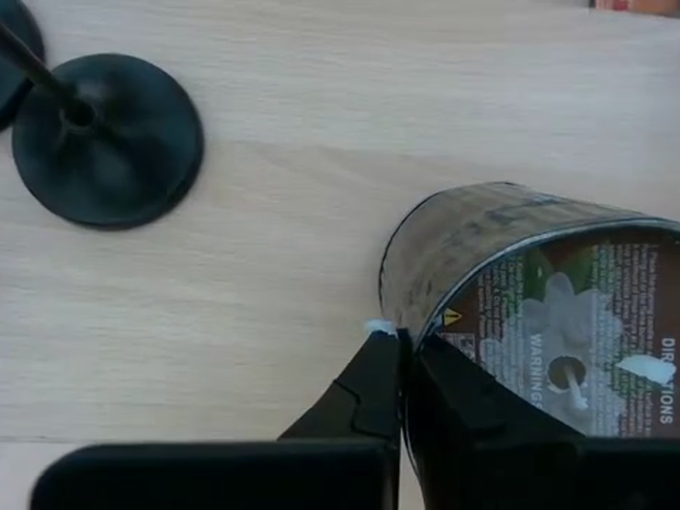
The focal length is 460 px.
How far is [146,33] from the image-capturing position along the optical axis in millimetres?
186

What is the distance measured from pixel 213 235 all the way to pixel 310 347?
58 millimetres

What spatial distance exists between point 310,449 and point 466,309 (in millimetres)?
90

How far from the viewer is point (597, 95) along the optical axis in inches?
7.87

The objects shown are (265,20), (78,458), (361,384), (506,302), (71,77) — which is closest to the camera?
(78,458)

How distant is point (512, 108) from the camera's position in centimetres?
19.6

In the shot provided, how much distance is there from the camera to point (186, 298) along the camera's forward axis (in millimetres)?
178

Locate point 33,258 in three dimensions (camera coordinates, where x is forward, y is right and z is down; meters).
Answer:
(0.175, -0.116, 0.001)

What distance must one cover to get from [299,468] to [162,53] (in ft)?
0.630

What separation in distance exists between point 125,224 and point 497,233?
13.6 centimetres

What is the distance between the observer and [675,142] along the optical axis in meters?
0.200

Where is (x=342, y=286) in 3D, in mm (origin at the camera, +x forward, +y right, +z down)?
(183, 1, 13)

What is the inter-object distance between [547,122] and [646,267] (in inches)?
4.18

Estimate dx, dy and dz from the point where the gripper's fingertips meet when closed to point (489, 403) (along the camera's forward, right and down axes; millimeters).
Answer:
(-43, 9, 1)

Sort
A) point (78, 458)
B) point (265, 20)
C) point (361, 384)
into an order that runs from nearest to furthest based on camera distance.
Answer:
point (78, 458)
point (361, 384)
point (265, 20)

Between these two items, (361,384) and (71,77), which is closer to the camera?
(361,384)

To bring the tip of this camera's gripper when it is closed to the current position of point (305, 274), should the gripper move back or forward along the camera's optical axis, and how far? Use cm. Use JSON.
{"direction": "forward", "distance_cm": 7.3}

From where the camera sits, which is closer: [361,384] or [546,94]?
[361,384]

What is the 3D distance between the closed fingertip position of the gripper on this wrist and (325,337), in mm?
74

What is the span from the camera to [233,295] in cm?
17.9

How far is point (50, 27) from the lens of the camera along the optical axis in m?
0.182

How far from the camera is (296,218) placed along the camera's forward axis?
18.4 cm

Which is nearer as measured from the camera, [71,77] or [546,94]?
[71,77]

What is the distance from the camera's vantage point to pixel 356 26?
0.638 ft

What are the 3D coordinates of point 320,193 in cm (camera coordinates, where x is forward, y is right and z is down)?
(18.6, -0.8, -2.5)

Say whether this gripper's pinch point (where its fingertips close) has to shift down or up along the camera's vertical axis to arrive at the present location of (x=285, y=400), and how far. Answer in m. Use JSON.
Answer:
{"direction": "down", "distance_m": 0.036}

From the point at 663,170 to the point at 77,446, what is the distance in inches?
10.44
